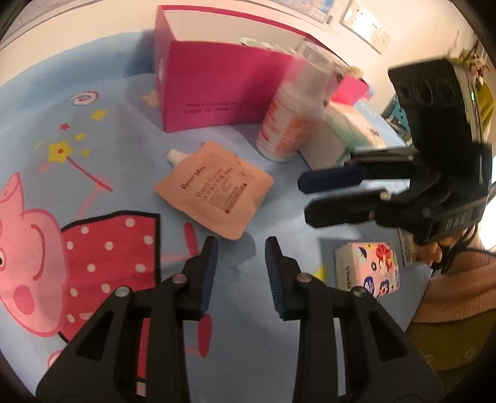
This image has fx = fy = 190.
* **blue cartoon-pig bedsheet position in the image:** (92, 130)
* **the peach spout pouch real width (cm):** 7
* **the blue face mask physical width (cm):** Blue face mask not visible.
